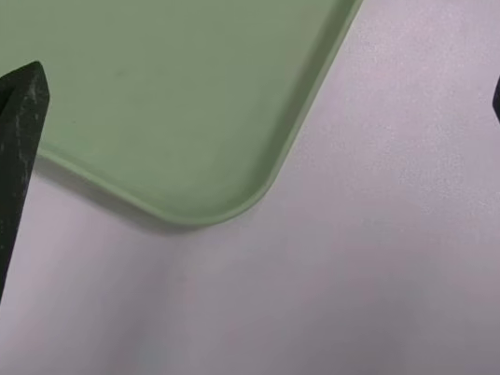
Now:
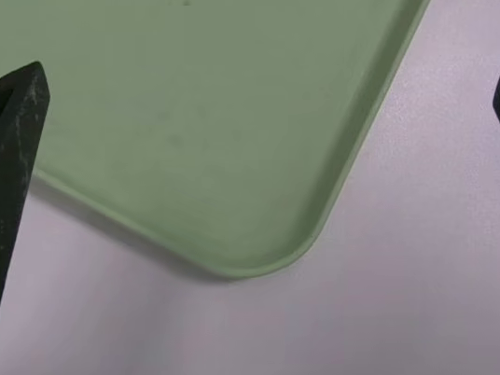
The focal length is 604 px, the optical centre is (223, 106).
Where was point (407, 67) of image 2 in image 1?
[363, 23]
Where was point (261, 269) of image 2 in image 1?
[215, 218]
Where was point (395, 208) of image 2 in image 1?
[349, 161]
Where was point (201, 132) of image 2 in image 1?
[157, 86]
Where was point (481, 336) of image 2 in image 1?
[433, 284]
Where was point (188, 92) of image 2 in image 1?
[145, 46]
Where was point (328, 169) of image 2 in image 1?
[284, 122]
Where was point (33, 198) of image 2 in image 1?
hidden
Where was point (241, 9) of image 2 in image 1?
out of view
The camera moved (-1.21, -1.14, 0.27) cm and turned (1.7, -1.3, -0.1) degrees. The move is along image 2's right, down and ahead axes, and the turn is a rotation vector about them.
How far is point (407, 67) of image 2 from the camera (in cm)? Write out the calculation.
Match in image 1: (363, 23)
Lens distortion: small
Corrected for the turn = (363, 23) rotated by (-1.7, 1.3, 0.1) degrees = (377, 41)
Parallax in x = 377 − 407 = -30 px
Pixels from centre = 377 − 223 = 154 px
Depth = (focal length × move right − pixels from centre × move ahead) / parallax = (604 × (-1.21) − 154 × 0.27) / (-30) = (-730.84 − 41.58) / (-30) = -772.42 / (-30) = 25.7 cm
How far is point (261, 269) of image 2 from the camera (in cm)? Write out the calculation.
Match in image 1: (215, 218)
Lens distortion: small
Corrected for the turn = (215, 218) rotated by (-1.7, 1.3, 0.1) degrees = (228, 237)
Parallax in x = 228 − 261 = -33 px
Pixels from centre = 228 − 223 = 5 px
Depth = (focal length × move right − pixels from centre × move ahead) / parallax = (604 × (-1.21) − 5 × 0.27) / (-33) = (-730.84 − 1.35) / (-33) = -732.19 / (-33) = 22.2 cm
